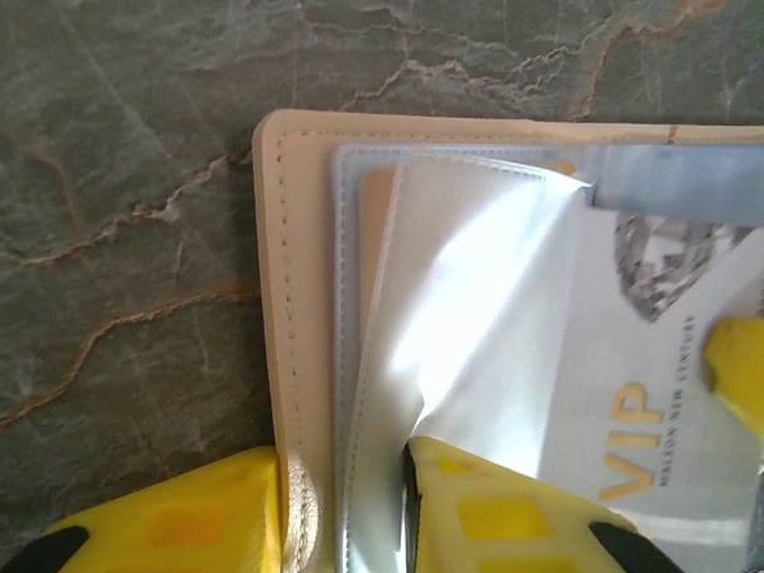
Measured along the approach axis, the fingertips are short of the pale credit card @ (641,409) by 2.2 cm.
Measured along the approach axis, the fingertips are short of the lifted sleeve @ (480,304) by 1.5 cm.
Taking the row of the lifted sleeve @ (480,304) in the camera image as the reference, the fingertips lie below it.
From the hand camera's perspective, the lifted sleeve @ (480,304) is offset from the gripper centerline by 2.7 cm up.
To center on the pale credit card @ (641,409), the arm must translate right.
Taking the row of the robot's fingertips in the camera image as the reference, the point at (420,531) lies below it.
